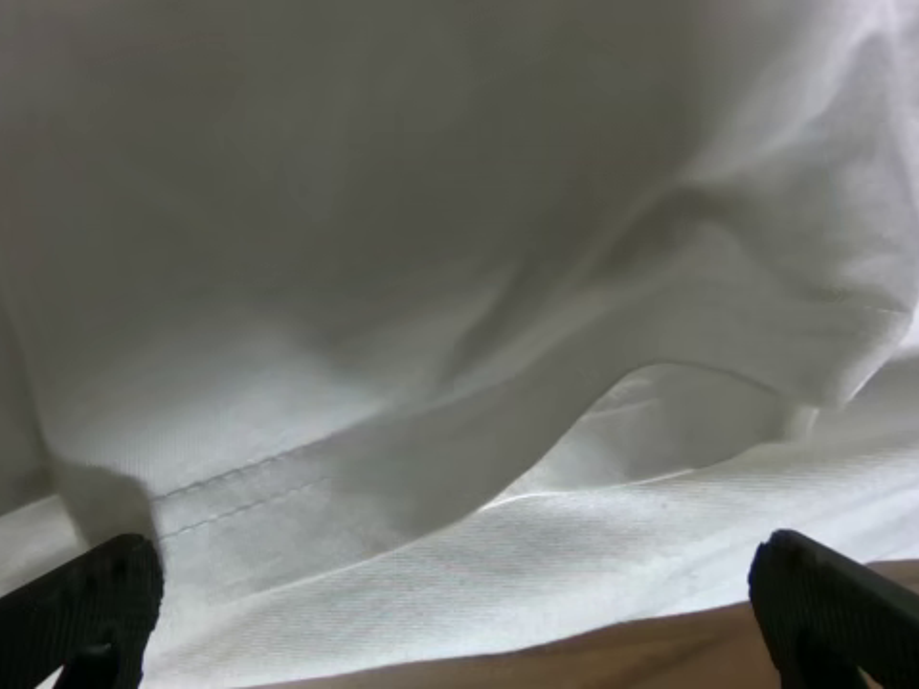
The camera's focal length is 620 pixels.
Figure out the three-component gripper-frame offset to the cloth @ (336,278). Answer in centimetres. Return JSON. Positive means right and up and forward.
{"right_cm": -1.9, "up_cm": 3.8, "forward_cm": 2.2}
